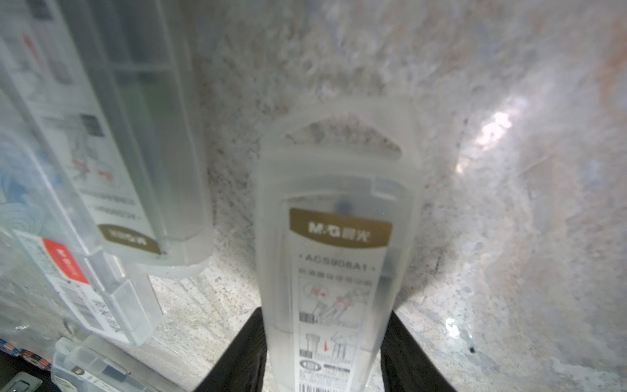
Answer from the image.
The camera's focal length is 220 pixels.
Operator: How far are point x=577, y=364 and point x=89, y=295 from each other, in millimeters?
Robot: 216
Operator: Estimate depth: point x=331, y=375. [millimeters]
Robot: 81
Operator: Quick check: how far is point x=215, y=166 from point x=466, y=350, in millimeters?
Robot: 126
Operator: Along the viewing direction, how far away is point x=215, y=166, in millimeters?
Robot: 78
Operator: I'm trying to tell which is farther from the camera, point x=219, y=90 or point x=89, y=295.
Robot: point x=89, y=295
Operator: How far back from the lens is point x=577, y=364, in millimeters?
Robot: 85
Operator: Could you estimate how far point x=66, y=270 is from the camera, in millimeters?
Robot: 100
